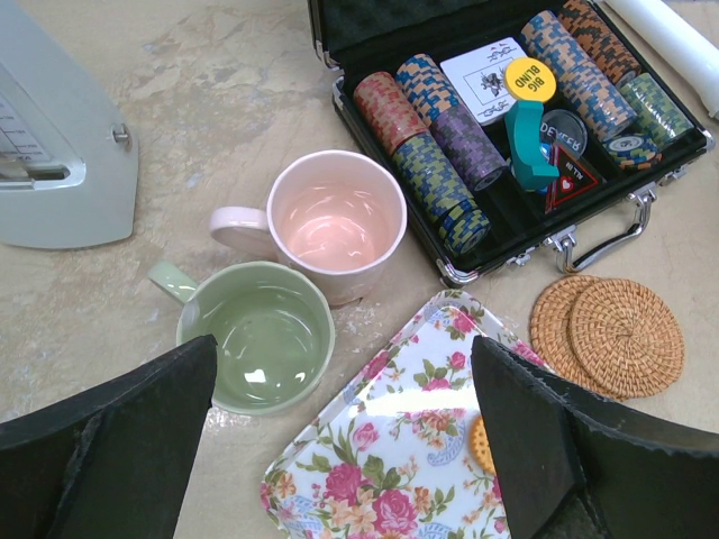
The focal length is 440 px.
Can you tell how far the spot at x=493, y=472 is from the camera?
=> 30.8 cm
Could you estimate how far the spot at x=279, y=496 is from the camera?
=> 29.6 cm
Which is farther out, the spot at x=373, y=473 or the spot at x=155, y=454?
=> the spot at x=373, y=473
